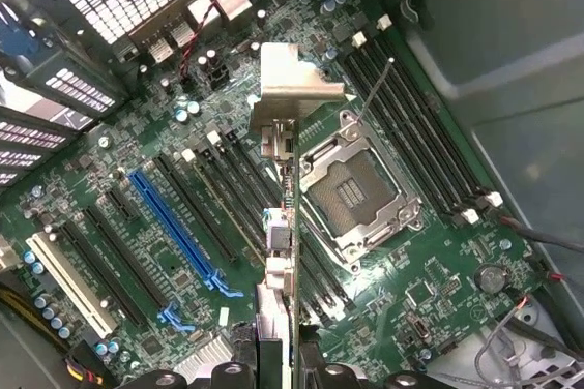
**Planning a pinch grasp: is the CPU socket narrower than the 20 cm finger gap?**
Yes

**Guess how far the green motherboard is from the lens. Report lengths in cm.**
Approximately 30.0 cm

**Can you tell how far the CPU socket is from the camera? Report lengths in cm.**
Approximately 29.0 cm

